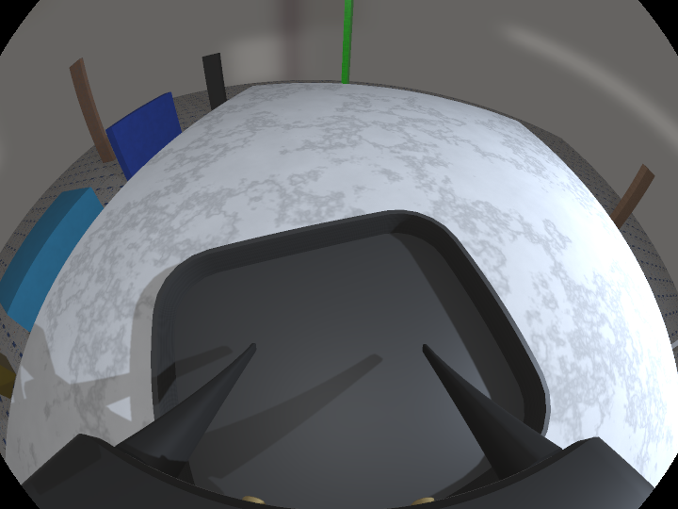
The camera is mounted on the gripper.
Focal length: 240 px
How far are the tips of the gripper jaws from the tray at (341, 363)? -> ~1.7cm
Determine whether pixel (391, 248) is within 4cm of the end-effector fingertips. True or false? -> False
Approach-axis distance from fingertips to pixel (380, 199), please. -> ~13.7cm
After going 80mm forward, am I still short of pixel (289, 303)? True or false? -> False
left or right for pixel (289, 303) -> Left
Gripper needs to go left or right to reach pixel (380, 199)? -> Right
